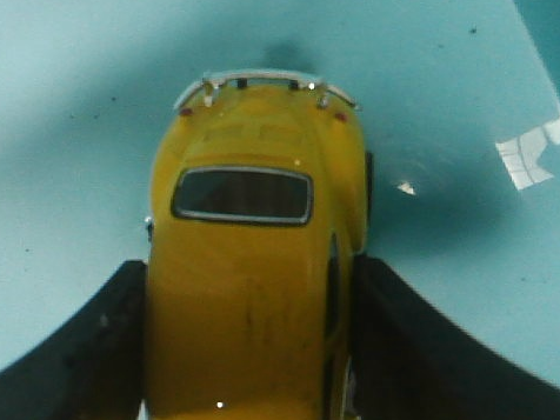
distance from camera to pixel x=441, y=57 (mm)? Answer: roughly 149 millimetres
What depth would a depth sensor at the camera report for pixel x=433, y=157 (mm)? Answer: roughly 154 millimetres
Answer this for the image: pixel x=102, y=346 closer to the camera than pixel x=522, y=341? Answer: yes
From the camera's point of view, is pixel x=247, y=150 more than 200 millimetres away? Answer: no
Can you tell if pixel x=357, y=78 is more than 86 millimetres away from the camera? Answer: yes
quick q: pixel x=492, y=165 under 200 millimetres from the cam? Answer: yes
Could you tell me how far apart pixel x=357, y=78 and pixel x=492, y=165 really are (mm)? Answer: roughly 42 millimetres
